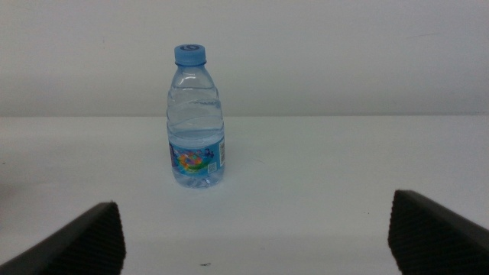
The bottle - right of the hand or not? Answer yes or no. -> No
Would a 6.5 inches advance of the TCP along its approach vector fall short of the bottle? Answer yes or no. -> Yes
